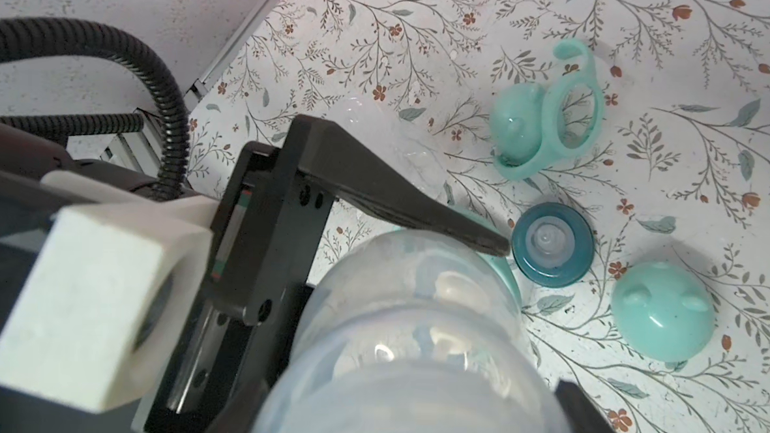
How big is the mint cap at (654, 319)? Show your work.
Physical span ≈ 6.6 cm
Endpoints: (628, 345), (696, 278)
Span in the image = √((696 - 628)² + (345 - 278)²) = 95 px
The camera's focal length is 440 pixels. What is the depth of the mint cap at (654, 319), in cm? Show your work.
Depth = focal length · physical span / span in the image = 440 · 6.6 / 95 = 30.6 cm
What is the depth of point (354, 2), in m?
0.562
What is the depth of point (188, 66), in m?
0.696
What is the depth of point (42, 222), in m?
0.078
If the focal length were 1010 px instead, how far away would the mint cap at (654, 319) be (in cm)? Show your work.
Depth = focal length · physical span / span in the image = 1010 · 6.6 / 95 = 70.2 cm
